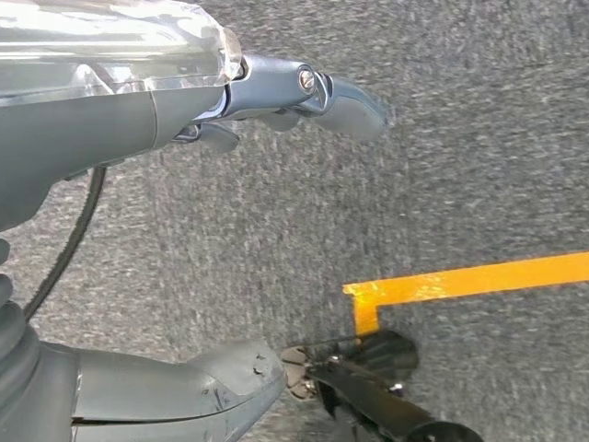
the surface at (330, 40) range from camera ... 62.9cm
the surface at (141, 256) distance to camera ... 69.8cm
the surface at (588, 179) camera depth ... 56.9cm
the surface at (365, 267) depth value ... 62.8cm
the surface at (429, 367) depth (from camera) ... 61.2cm
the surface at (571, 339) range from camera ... 57.6cm
